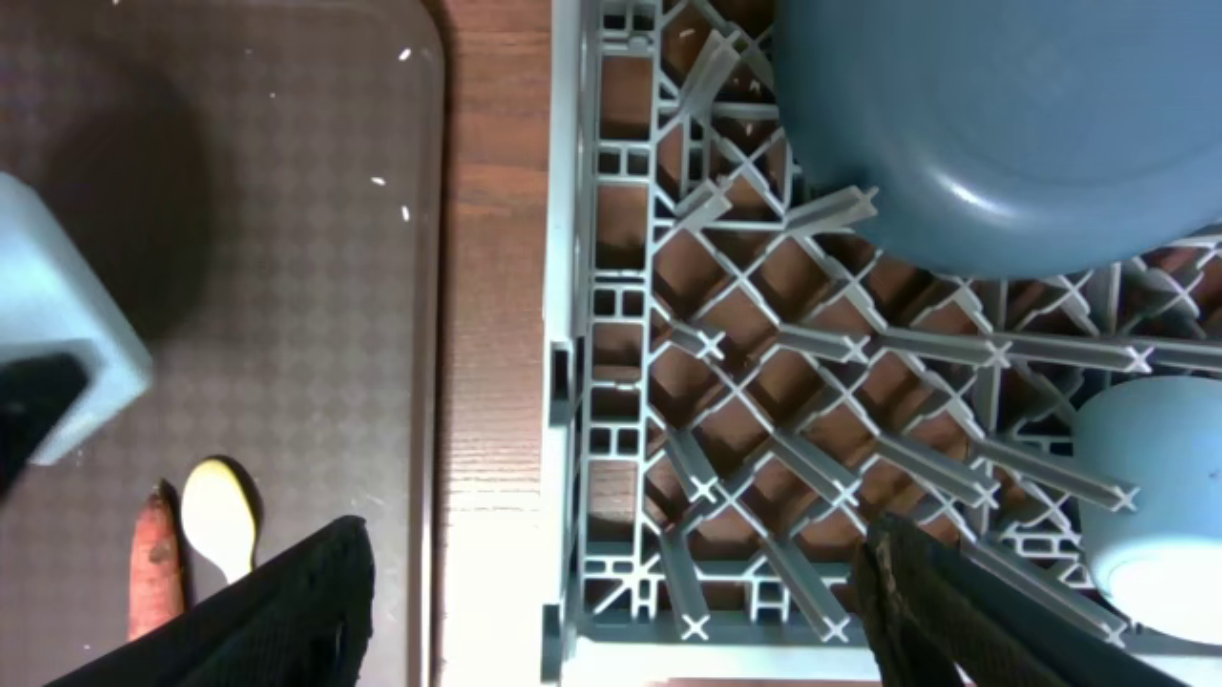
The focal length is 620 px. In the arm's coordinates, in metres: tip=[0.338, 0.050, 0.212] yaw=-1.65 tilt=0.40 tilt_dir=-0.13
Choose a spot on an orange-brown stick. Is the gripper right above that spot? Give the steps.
Orange-brown stick: at (155, 590)
Going straight down, the gripper lands at: (597, 398)
Offset right in the picture ≈ -0.213 m
Offset up in the picture ≈ -0.096 m
Picture right, in the arm's axes = (cos(yaw), sin(yaw)) = (cos(-1.65), sin(-1.65)) = (-0.079, -0.997)
Picture up, in the arm's axes = (-sin(yaw), cos(yaw)) = (0.997, -0.079)
Move = offset right × picture right + offset up × picture up = -0.213 × (-0.079, -0.997) + (-0.096) × (0.997, -0.079) = (-0.079, 0.220) m
New position = tip + move = (0.338, 0.050) + (-0.079, 0.220) = (0.259, 0.270) m
Distance to move = √((-0.079)² + 0.220²) = 0.234 m
Lined up (within 0.02 m)? 0.234 ≥ 0.02, so no
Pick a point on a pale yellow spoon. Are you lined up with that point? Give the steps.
Pale yellow spoon: at (218, 521)
Going straight down, the gripper lands at: (597, 398)
Offset right in the picture ≈ -0.188 m
Offset up in the picture ≈ -0.065 m
Picture right, in the arm's axes = (cos(yaw), sin(yaw)) = (cos(-1.65), sin(-1.65)) = (-0.079, -0.997)
Picture up, in the arm's axes = (-sin(yaw), cos(yaw)) = (0.997, -0.079)
Move = offset right × picture right + offset up × picture up = -0.188 × (-0.079, -0.997) + (-0.065) × (0.997, -0.079) = (-0.050, 0.193) m
New position = tip + move = (0.338, 0.050) + (-0.050, 0.193) = (0.288, 0.243) m
Distance to move = √((-0.050)² + 0.193²) = 0.199 m
Lined up (within 0.02 m)? 0.199 ≥ 0.02, so no
